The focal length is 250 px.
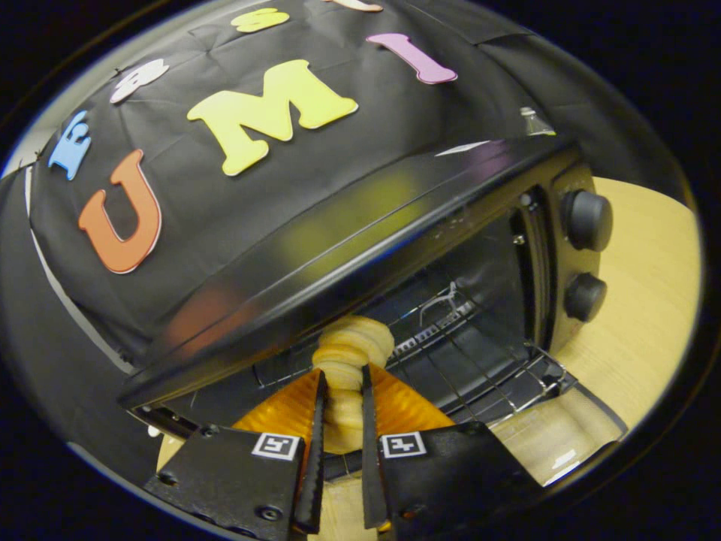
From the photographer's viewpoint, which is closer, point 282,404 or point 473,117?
point 282,404

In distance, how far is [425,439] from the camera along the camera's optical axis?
0.199 ft

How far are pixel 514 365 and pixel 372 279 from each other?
172 millimetres

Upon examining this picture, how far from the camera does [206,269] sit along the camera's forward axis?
46.4cm

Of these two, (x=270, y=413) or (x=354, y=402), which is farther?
(x=354, y=402)

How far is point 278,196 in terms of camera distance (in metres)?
0.460

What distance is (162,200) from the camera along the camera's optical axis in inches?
16.33

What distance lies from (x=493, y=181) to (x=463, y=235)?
0.028 m

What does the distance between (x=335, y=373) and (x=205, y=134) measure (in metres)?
0.628

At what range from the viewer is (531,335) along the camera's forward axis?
0.487 feet

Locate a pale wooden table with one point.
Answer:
[646,300]

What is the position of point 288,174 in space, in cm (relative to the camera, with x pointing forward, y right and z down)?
(45.5, -14.4, -22.7)

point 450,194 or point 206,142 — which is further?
point 206,142

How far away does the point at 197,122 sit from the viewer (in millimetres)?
394

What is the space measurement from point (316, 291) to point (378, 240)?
2.8 centimetres

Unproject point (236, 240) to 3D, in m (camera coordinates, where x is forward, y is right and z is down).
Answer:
(0.463, -0.257, -0.075)

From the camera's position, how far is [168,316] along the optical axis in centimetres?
46.8

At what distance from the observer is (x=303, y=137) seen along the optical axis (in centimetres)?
44.3
